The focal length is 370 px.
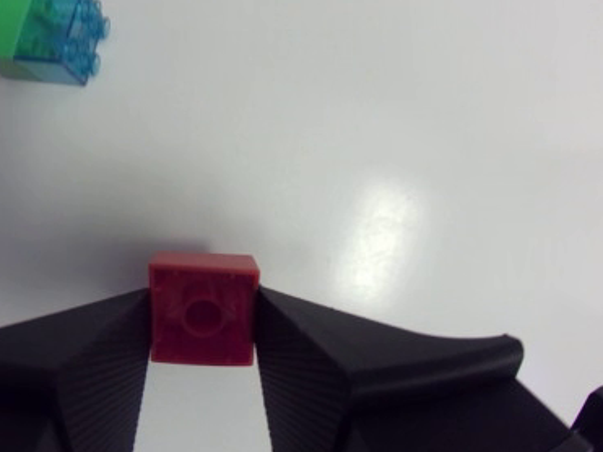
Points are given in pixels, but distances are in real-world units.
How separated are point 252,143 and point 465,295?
13.0 centimetres

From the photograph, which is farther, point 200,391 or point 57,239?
point 200,391

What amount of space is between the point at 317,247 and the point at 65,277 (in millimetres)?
102

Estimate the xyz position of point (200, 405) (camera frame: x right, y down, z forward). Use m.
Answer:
(-0.040, 0.079, 0.144)

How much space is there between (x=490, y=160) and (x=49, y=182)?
20.5 cm

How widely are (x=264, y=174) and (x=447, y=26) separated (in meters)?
0.13

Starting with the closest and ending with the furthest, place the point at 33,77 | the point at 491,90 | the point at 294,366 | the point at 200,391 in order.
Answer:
1. the point at 294,366
2. the point at 33,77
3. the point at 200,391
4. the point at 491,90

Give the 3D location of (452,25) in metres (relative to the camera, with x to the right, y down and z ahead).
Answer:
(0.086, -0.100, 0.163)

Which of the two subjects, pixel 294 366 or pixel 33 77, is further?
pixel 33 77

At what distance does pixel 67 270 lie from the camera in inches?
4.84

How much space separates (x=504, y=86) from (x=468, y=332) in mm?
132

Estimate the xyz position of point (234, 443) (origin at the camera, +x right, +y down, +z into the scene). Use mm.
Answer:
(-25, 102, 151)

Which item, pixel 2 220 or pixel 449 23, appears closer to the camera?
pixel 2 220

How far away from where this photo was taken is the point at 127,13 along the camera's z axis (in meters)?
0.12

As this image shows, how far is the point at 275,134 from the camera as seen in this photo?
14.1 cm

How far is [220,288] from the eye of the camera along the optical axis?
0.323 feet

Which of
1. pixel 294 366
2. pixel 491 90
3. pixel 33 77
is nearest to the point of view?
pixel 294 366

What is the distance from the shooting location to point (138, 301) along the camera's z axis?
3.22 inches

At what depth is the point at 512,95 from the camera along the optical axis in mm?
178

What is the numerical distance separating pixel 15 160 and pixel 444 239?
19.2 centimetres

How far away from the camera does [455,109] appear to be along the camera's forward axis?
165mm

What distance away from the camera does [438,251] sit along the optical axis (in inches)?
6.63

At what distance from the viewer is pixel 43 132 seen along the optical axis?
0.12 metres
